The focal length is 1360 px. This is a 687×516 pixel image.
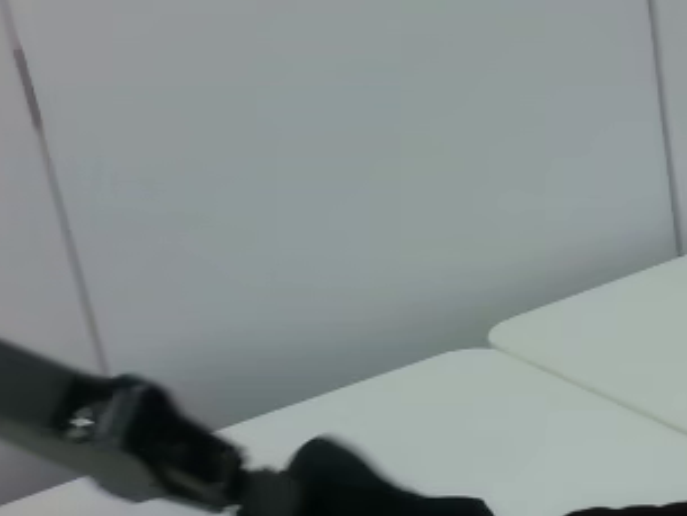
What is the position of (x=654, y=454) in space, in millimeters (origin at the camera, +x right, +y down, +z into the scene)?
(146, 92, 636)

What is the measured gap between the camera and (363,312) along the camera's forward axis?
2.881ft

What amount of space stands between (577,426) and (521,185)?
250mm

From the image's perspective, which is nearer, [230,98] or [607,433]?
[607,433]

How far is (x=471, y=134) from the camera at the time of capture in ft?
2.86

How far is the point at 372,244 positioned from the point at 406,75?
10.9 centimetres

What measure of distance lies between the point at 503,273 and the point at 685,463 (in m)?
0.30

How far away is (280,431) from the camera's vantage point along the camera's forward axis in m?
0.75

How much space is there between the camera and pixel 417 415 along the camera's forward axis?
740 mm

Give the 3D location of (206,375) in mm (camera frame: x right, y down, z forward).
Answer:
(-85, 73, 855)

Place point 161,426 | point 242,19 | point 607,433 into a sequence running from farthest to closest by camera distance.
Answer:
point 242,19, point 607,433, point 161,426

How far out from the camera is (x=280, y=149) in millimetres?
835

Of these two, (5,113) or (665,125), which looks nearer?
(5,113)

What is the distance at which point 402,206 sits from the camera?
0.87 meters

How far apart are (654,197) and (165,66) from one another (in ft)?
1.15

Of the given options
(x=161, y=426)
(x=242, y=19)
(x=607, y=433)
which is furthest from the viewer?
(x=242, y=19)

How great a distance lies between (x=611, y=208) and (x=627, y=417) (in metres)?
0.27

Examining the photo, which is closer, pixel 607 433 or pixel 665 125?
pixel 607 433

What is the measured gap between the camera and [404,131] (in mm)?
858

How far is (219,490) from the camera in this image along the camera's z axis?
52.7 centimetres

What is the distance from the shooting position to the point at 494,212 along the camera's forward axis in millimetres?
892

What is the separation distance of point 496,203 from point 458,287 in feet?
0.20

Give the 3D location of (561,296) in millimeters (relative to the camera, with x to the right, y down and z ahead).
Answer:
(149, 26, 922)
